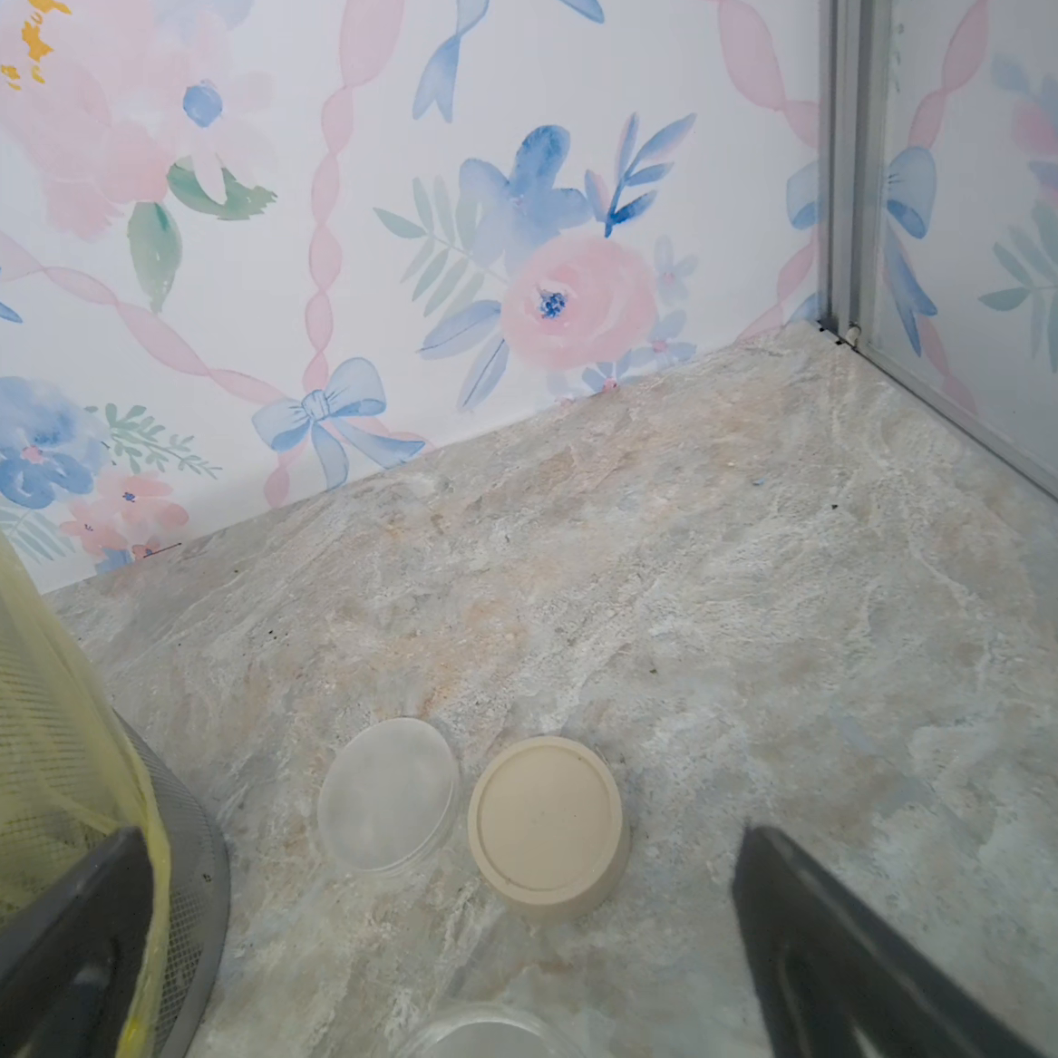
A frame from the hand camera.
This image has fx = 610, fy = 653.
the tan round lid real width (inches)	3.0
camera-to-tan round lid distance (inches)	12.3
